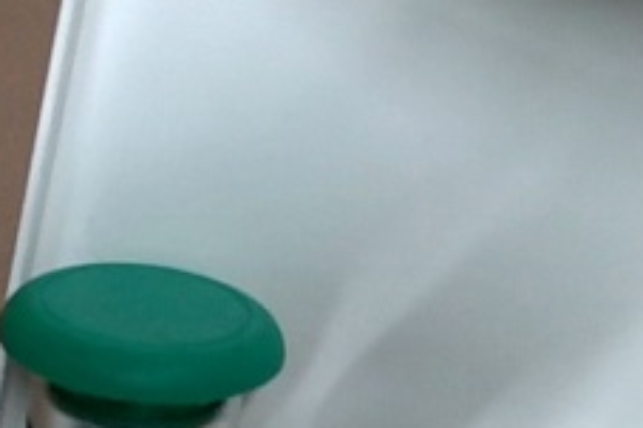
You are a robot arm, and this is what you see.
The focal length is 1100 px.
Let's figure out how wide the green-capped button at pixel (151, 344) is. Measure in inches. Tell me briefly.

The real-world width of the green-capped button at pixel (151, 344) is close to 1.4 in.

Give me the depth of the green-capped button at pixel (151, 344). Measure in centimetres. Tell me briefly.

The distance from the camera to the green-capped button at pixel (151, 344) is 13.8 cm.

